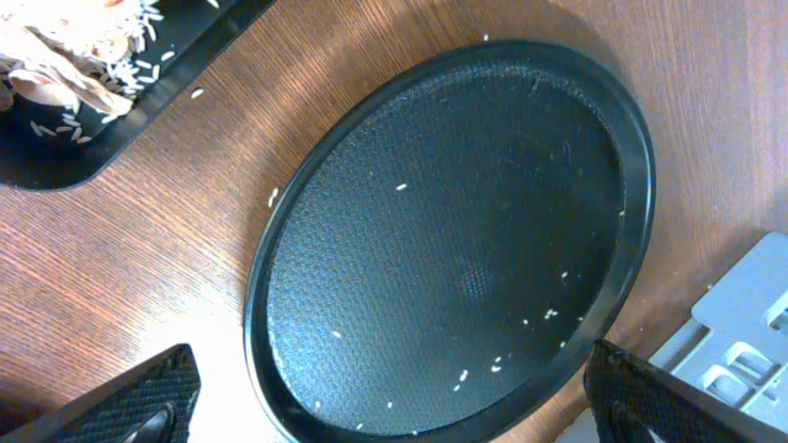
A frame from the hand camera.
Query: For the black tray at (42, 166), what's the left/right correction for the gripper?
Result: Left 14.7 cm.
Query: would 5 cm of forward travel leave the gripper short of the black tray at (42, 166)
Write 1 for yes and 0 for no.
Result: 1
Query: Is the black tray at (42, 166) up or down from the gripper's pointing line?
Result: Up.
